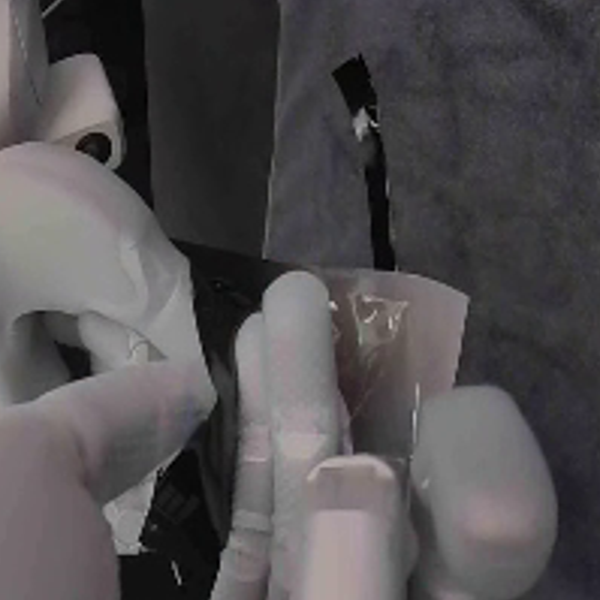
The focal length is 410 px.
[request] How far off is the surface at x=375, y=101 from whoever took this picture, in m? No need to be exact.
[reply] About 0.20m.
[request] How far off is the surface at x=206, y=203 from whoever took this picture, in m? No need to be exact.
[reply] About 0.44m.
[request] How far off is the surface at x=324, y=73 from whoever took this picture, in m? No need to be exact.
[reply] About 0.22m.
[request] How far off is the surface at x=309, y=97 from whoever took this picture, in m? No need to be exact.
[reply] About 0.24m.
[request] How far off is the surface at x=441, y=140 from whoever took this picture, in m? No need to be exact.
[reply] About 0.17m.
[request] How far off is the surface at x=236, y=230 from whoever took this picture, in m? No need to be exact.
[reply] About 0.37m.
